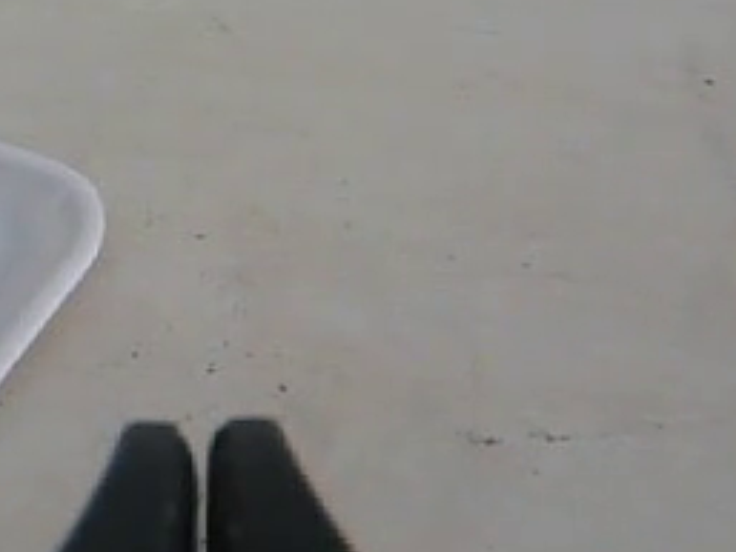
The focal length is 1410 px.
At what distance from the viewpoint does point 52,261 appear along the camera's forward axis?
0.379 meters

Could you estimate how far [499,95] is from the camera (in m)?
0.469

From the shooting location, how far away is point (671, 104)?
1.557 feet

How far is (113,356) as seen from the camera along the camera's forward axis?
1.184ft

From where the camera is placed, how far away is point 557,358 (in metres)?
0.379

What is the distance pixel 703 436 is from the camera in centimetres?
36.5

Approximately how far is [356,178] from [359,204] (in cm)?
1.2

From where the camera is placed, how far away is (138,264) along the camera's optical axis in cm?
38.8

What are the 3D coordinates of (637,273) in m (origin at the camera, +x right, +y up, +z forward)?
(0.075, 0.001, 0.409)

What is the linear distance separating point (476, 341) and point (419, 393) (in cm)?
2.6

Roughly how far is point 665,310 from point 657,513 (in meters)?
0.072

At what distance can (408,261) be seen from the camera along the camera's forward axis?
1.316 ft

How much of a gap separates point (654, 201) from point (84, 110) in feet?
0.582

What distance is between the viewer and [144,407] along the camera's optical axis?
0.349 meters

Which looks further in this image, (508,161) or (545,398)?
(508,161)

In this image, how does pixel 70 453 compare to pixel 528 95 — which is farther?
pixel 528 95

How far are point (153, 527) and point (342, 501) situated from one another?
0.242 m

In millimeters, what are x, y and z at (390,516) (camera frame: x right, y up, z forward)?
(5, -55, 334)

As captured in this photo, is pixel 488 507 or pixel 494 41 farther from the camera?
pixel 494 41

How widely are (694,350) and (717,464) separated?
39 mm

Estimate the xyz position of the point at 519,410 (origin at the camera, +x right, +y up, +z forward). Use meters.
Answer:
(0.037, -0.033, 0.363)
